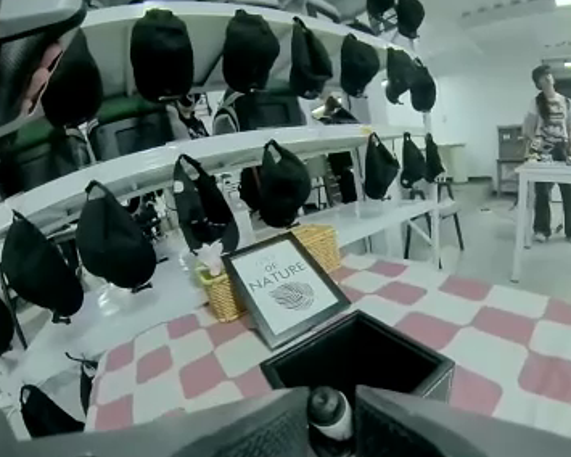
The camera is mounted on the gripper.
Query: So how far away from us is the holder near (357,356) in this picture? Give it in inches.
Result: 6.5 inches
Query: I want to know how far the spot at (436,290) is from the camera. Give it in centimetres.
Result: 34.4 centimetres
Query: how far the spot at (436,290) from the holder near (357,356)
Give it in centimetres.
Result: 26.7 centimetres
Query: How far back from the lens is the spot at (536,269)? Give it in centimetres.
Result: 118.6 centimetres
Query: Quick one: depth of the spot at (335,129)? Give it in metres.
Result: 0.854 metres
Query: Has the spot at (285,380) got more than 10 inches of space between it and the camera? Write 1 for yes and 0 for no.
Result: 0
